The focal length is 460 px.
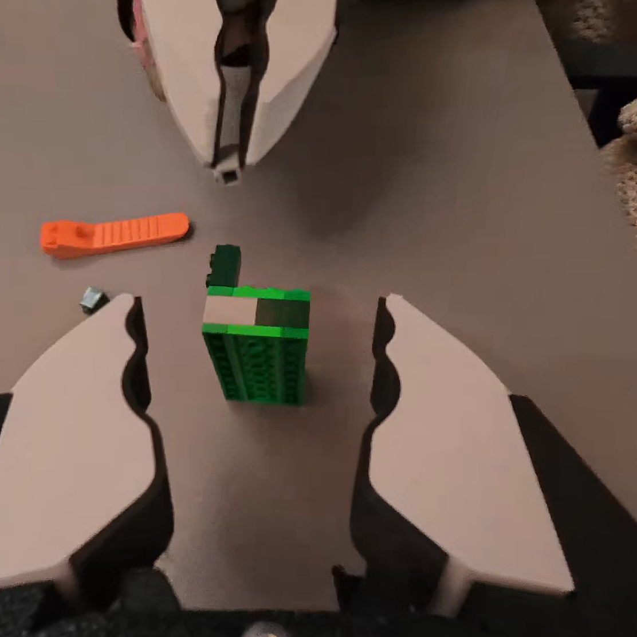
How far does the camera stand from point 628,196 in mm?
279

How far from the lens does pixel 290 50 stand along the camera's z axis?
155 mm

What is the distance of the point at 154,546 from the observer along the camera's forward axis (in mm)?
71

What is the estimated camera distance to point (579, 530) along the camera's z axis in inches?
2.79

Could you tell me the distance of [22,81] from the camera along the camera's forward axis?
0.281m

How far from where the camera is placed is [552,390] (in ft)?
0.669

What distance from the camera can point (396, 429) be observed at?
84 millimetres

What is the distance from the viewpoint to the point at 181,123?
151 mm

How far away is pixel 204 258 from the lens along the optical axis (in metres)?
0.224
